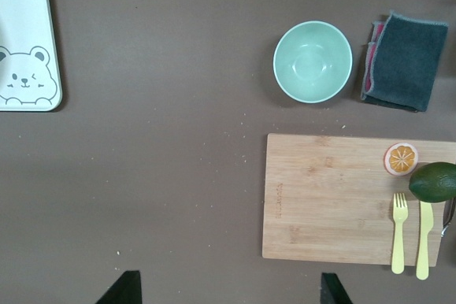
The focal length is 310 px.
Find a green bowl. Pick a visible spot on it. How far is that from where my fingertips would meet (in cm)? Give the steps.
Where the fingertips would meet: at (233, 279), depth ≈ 16.4 cm
Green bowl: at (313, 61), depth ≈ 49.6 cm
Ahead = object depth - fingertip depth = 49.6 - 16.4 = 33.2 cm
Right of the fingertips ≈ 10.7 cm
Down from the fingertips ≈ -23.5 cm
Straight-line distance = √(ahead² + right² + down²) = √(33.2² + 10.7² + (-23.5)²) = 42.1 cm
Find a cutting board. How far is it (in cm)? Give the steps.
Pixel: (331, 199)
Edge pixels: (357, 262), (362, 138)
Size in the image = √((362 - 357)² + (262 - 138)²) = 124 px
Actual size ≈ 23.5 cm
Depth = focal length × actual size / size in the image = 310 × 23.5 / 124 = 58.8 cm
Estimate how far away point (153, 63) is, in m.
0.525
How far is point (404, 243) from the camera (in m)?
0.558
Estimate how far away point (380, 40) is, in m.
0.480
